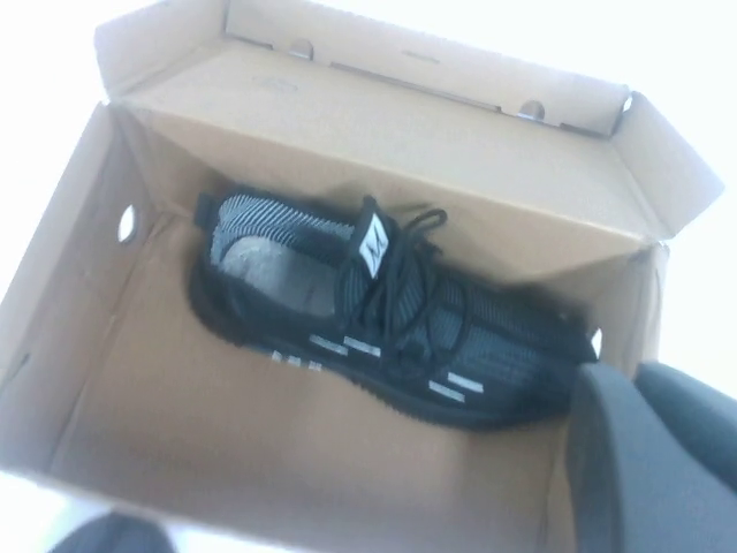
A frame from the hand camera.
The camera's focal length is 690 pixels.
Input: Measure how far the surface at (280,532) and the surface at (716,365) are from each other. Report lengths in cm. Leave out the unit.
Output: 31.0
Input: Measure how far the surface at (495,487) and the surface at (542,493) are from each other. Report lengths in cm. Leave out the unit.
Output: 2.9
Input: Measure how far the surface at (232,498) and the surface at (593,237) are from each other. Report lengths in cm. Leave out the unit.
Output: 25.9
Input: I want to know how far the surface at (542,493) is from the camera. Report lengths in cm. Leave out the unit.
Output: 42.9
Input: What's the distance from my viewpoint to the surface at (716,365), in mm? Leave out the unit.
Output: 475
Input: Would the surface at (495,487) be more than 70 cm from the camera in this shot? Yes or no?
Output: no
